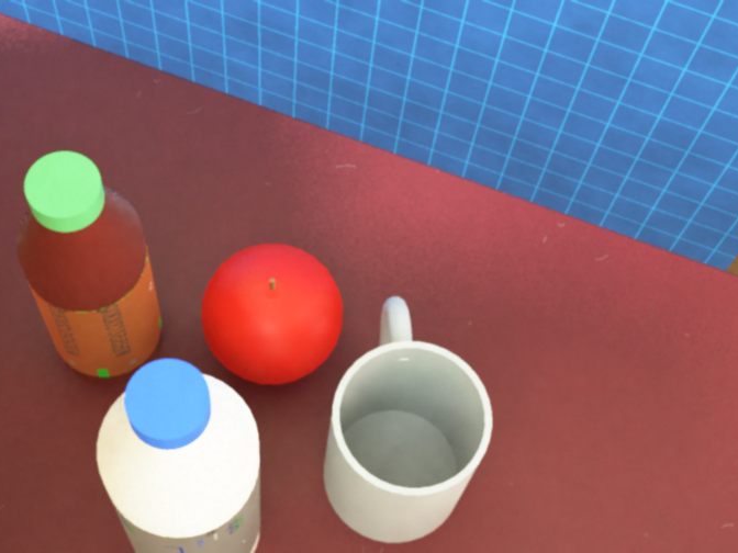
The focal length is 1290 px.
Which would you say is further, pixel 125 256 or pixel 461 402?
pixel 461 402

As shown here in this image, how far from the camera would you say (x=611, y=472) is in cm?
66.4

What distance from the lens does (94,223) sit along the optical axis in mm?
533

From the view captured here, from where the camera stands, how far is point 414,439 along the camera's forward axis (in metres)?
0.66

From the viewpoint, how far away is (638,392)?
682 millimetres

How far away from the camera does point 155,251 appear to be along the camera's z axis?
0.69 m

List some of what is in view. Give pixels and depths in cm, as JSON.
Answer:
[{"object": "bottle", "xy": [89, 271], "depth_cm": 54.6}, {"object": "mug", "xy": [404, 435], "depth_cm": 66.0}]

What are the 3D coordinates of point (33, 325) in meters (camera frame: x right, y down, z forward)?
(-0.175, 0.025, 0.673)

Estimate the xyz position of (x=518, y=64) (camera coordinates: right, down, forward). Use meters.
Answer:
(0.104, -0.148, 0.895)

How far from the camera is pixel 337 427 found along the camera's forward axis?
22.14 inches

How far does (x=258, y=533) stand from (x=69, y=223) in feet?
0.64

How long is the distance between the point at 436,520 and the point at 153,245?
0.21 metres

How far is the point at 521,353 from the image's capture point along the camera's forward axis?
2.252 ft

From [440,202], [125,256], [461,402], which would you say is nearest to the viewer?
[125,256]

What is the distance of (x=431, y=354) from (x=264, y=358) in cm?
8.7

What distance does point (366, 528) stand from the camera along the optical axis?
626 millimetres

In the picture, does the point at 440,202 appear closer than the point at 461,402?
No

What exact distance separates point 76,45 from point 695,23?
1.227 ft
